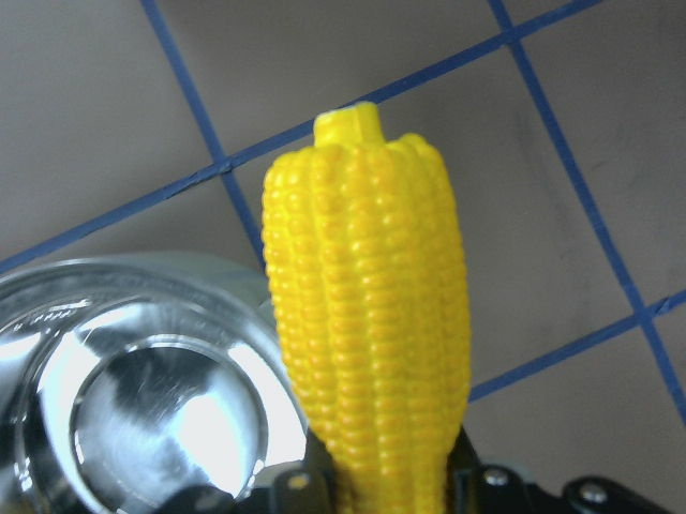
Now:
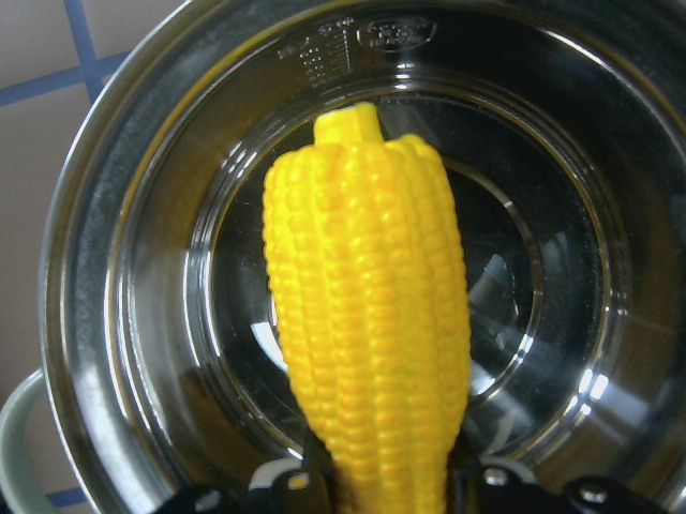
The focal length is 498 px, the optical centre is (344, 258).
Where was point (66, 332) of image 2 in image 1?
out of view
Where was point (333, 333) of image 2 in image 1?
moved
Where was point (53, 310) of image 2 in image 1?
out of view
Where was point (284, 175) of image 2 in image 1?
moved
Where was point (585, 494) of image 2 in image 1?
on the gripper
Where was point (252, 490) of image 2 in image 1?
on the gripper
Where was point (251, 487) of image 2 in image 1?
on the gripper
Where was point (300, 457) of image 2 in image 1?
on the gripper
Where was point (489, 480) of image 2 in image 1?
on the gripper
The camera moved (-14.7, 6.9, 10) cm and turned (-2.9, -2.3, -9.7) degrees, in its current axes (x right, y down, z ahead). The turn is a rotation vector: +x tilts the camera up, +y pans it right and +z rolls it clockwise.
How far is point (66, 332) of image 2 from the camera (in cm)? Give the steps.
Match in image 1: out of view, so can't triangulate
Estimated depth ≈ 16.2 cm
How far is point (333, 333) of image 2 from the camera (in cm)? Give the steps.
Match in image 1: it moved, so can't triangulate
Estimated depth ≈ 12.0 cm
